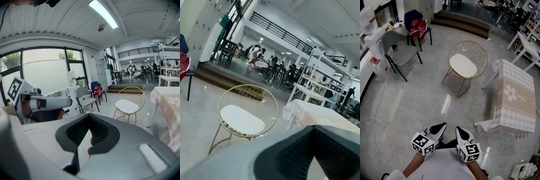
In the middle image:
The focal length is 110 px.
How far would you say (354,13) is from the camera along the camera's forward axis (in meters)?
1.46

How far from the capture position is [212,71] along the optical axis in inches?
105.61

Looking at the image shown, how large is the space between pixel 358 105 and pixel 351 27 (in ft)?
10.24

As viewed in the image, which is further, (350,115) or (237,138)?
(350,115)

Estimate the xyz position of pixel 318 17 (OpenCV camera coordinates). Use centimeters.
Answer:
(130.3, -218.6, 252.2)

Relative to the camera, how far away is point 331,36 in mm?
3002

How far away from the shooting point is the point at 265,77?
4360mm

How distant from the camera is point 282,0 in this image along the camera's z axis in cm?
249.0

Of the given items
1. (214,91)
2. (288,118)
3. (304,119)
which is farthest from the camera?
(214,91)

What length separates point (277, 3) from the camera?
254.6cm

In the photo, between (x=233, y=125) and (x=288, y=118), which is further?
(x=288, y=118)

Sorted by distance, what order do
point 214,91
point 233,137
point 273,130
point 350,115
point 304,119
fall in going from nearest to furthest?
point 304,119, point 233,137, point 273,130, point 214,91, point 350,115

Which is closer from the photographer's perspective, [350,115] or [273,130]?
[273,130]

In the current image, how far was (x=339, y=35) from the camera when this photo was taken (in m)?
2.71

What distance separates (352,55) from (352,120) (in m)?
2.74

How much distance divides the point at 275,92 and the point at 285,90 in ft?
1.20

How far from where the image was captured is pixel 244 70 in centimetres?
409.8

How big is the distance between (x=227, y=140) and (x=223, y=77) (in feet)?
6.11

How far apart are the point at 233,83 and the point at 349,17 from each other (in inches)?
131.58

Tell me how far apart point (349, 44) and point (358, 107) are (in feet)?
8.62

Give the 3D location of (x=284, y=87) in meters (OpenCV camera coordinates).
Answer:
(0.535, -0.089, 4.079)

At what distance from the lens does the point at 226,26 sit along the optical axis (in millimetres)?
3137

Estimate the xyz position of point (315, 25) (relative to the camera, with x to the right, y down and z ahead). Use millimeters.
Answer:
(1346, -2107, 2845)
